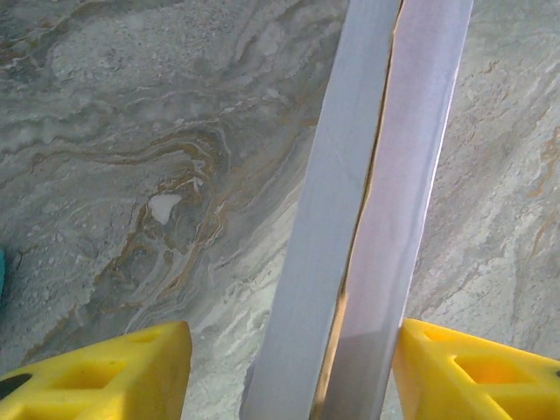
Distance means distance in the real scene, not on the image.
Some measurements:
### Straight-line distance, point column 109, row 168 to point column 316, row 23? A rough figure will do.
17 centimeters

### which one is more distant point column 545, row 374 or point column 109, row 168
point column 109, row 168

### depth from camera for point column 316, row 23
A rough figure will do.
23 centimeters

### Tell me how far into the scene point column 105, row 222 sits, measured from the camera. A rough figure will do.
23 centimeters

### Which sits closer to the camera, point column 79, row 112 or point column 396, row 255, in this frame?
point column 396, row 255

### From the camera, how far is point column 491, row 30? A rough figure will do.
23 centimeters

